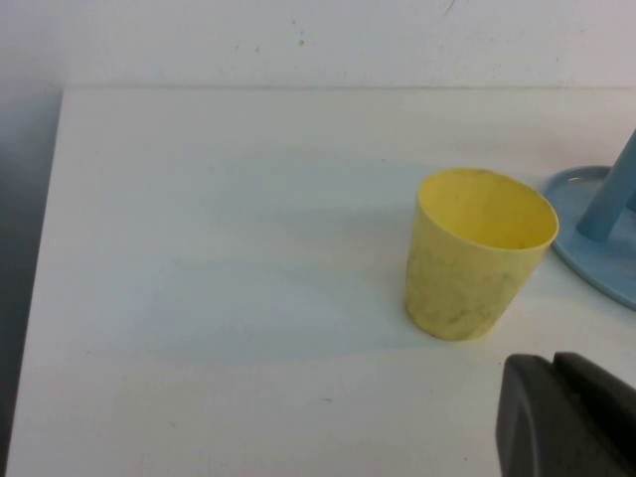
In this picture, how far from the camera is the yellow cup near (477, 253) (inches)?

12.4

Distance from camera to the spot at (65, 136): does it exceed 36 inches? Reply YES or NO.

NO

distance camera the spot at (363, 198)
(Unit: inches)

19.2

Estimate the true distance between the yellow cup near (477, 253) and the spot at (405, 121). (Unit: inches)

12.2

the spot at (556, 439) vs the spot at (405, 121), which is further away

spot at (405, 121)

Depth ordering question: the spot at (588, 216) in front of the spot at (120, 403) relative to the camera? Reply YES or NO.

NO

Estimate the distance from the camera to the spot at (472, 173). (Unit: inches)

14.3

